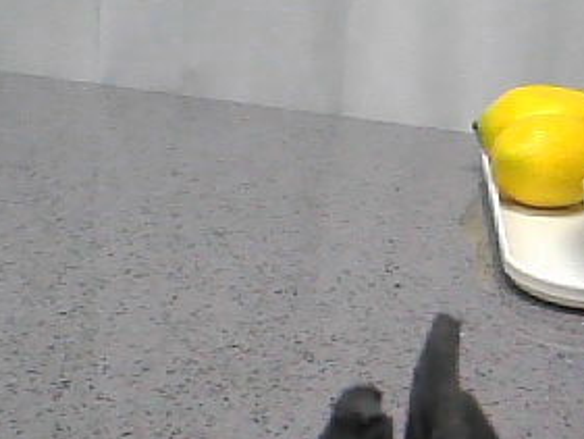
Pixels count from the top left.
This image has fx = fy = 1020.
Of the spot at (346, 132) and the spot at (129, 204), the more remote from the camera is the spot at (346, 132).
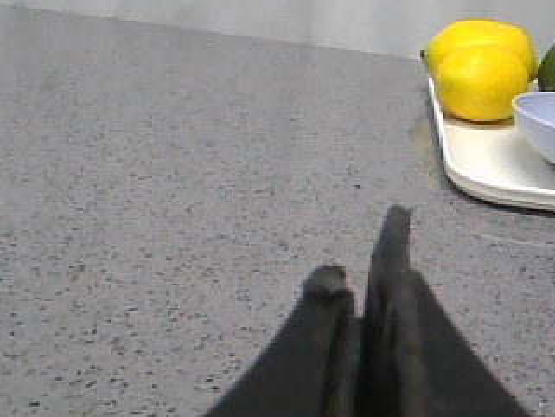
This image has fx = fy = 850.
Of the spot at (376, 301) and the spot at (187, 381), the more remote from the camera is the spot at (187, 381).
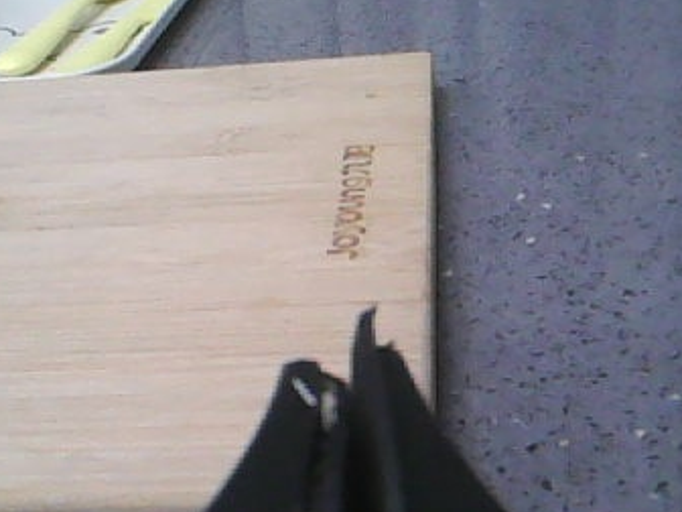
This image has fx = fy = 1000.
Of the spot at (277, 454) and the wooden cutting board at (49, 267), the more remote from the camera is the wooden cutting board at (49, 267).
